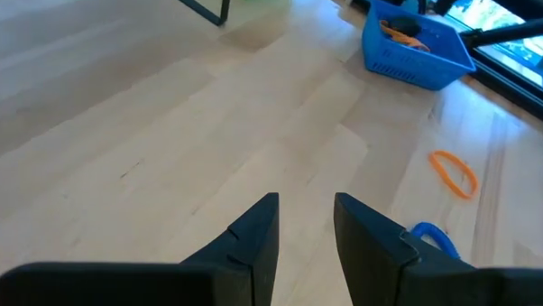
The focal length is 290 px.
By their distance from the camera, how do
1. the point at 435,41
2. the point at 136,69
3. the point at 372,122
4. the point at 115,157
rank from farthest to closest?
the point at 435,41 → the point at 372,122 → the point at 136,69 → the point at 115,157

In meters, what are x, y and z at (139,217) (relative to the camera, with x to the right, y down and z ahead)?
(-0.102, 0.050, 0.227)

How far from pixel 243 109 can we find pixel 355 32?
0.28m

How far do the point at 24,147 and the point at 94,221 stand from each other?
8.6 cm

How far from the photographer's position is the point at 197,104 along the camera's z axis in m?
0.31

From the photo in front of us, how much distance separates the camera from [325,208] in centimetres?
27.6

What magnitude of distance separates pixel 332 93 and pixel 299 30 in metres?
0.13

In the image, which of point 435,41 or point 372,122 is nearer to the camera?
point 372,122

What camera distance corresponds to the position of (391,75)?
0.43 m

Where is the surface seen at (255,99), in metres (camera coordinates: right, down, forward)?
(-0.018, -0.060, 0.333)

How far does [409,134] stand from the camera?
372mm

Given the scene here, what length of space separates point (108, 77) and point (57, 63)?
4.8 centimetres

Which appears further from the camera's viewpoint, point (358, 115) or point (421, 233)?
point (358, 115)

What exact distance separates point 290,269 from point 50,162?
20.8cm

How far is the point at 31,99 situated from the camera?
25.8cm

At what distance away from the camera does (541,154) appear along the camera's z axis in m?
0.43

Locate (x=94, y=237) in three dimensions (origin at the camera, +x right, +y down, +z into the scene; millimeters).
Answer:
(-127, 61, 210)

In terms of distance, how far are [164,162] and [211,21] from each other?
229mm

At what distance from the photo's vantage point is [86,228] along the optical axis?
21.2 centimetres

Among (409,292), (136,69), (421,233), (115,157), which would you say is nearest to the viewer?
(409,292)

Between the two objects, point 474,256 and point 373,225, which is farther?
point 474,256

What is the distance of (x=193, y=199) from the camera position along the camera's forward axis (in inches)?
9.70

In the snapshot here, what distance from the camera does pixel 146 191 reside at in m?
0.24
